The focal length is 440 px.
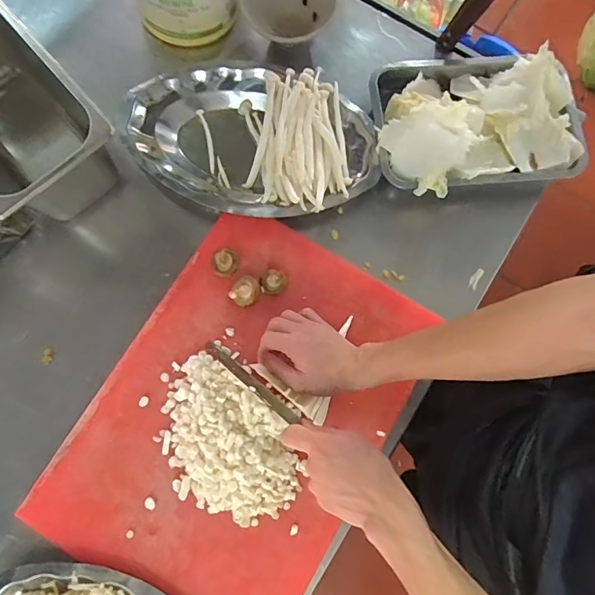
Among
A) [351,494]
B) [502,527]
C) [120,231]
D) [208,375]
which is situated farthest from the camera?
[120,231]

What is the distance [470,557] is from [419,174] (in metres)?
0.480

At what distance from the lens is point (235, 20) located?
0.717m

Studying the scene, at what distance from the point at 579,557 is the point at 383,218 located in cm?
47.9

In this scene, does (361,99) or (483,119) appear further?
(361,99)

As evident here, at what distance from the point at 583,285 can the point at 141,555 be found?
55.6cm

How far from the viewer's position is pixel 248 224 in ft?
2.033

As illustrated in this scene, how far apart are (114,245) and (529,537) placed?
0.623 metres

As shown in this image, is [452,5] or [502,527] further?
[452,5]

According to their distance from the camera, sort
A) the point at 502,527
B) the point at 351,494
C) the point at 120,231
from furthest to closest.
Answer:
the point at 120,231 → the point at 351,494 → the point at 502,527

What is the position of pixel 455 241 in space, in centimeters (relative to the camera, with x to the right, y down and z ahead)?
(23.5, -8.4, 66.4)

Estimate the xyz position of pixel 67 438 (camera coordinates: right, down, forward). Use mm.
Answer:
(-295, 181, 570)

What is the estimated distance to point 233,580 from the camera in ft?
1.743

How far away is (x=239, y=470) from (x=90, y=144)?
431 mm

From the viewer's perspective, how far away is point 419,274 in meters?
0.666

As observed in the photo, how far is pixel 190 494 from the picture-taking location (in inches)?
21.88

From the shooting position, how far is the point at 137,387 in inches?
22.82

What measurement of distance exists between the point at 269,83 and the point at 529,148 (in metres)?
0.385

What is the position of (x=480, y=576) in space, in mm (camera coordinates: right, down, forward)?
(174, 265, 422)

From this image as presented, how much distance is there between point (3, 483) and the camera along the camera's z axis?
56.9 cm

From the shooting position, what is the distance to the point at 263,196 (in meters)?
0.642

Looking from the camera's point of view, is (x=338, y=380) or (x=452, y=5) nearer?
(x=338, y=380)

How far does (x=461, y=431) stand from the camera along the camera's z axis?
51.5 centimetres
